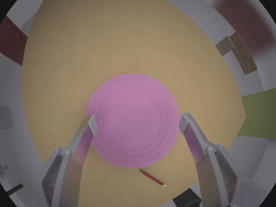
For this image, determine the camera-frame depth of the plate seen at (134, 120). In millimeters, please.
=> I'd estimate 208 millimetres.
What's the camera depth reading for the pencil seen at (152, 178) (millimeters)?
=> The camera is 190 millimetres from the pencil seen at (152, 178).
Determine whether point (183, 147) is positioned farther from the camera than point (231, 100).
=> Nope
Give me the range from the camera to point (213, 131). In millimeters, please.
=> It's 230 millimetres away.
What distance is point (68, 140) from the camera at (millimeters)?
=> Estimated at 189 millimetres.
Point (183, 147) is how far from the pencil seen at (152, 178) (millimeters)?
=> approx 110 millimetres
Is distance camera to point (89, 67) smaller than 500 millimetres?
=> Yep
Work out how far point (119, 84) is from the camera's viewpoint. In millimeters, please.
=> Point (119, 84) sits about 203 millimetres away.
